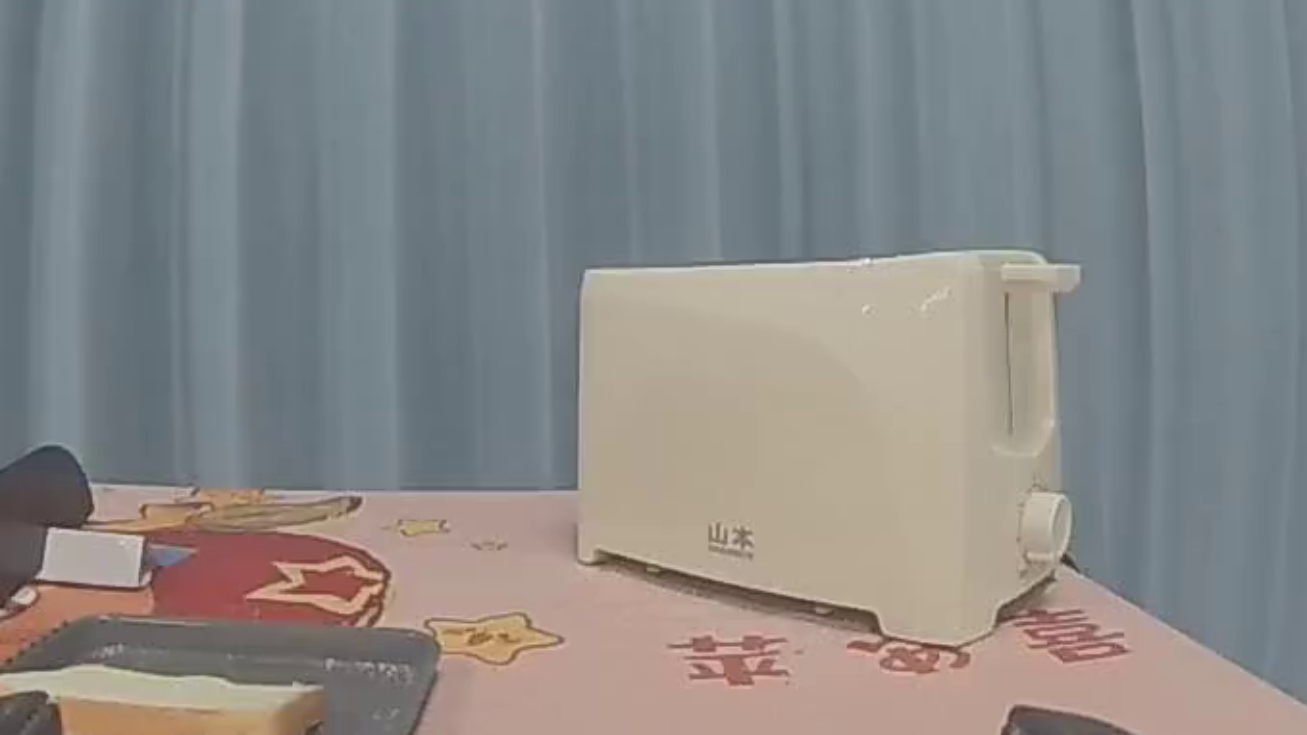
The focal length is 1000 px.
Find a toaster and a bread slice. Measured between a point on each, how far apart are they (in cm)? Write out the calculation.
Toaster: at (790, 428), depth ≈ 42.5 cm
Bread slice: at (108, 705), depth ≈ 25.4 cm
Difference across the image ≈ 23.6 cm
Depth difference = 42.5 - 25.4 = 17.1 cm
Total distance = √(difference across the image² + depth difference²) = √(23.6² + 17.1²) = 29.1 cm
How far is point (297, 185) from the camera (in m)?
1.22
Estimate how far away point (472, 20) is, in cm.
122.9
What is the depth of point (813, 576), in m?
0.41
